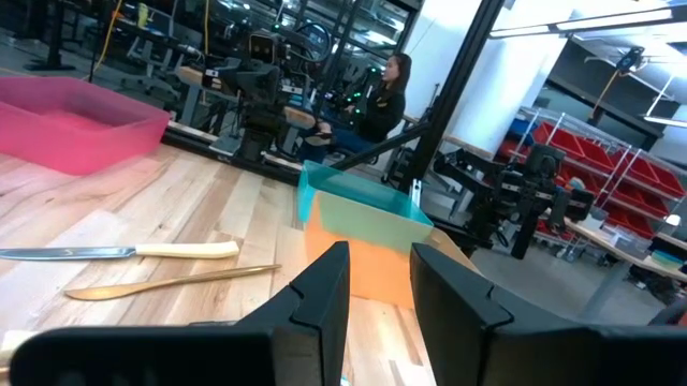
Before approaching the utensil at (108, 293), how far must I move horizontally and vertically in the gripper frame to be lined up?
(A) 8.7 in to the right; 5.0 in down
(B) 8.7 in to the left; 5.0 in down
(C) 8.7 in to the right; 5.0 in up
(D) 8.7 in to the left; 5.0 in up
(B) 8.7 in to the left; 5.0 in down
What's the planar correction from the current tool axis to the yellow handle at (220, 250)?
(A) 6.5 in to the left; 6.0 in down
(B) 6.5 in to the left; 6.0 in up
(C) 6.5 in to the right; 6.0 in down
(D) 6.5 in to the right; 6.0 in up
(A) 6.5 in to the left; 6.0 in down
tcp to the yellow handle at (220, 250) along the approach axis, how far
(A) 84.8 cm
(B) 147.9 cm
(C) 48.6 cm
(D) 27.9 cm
(D) 27.9 cm
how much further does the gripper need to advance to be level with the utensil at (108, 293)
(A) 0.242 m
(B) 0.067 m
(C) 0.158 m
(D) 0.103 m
(C) 0.158 m
